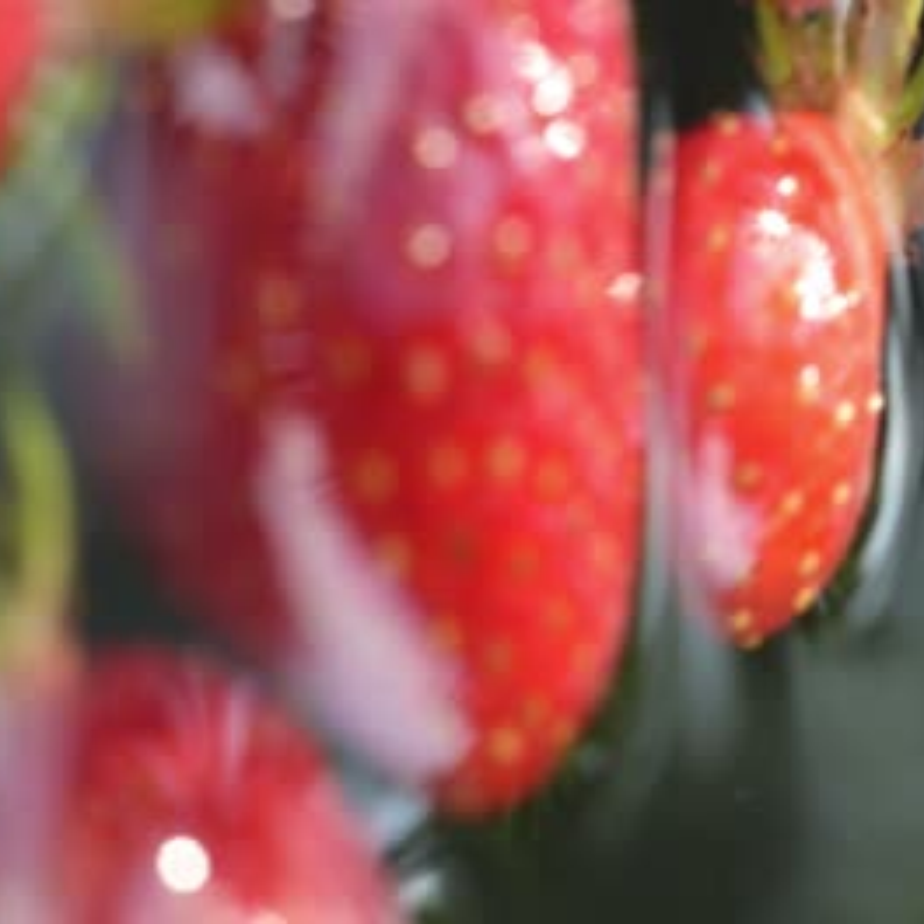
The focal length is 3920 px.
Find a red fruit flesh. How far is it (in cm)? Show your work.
Location: (775, 358)
Edge pixels: (761, 638), (782, 113)
Apparent span = √((782 - 761)² + (638 - 113)²) = 525 px
Physical span ≈ 2.8 cm
Depth = focal length · physical span / apparent span = 3920 · 2.8 / 525 = 20.9 cm
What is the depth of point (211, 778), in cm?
18.0
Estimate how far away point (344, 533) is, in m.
0.183
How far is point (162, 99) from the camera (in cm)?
17.8
